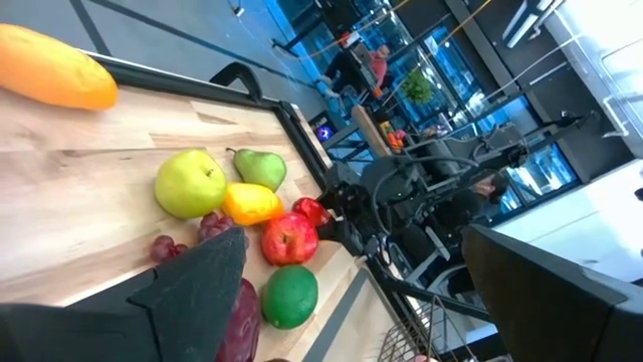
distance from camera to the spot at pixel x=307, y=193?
around 0.713 m

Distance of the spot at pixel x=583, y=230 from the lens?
around 3.990 m

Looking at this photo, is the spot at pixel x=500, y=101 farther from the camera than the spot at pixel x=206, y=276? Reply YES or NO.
YES

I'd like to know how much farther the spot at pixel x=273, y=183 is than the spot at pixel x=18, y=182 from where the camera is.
around 0.261 m

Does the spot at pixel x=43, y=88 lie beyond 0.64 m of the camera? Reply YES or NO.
NO

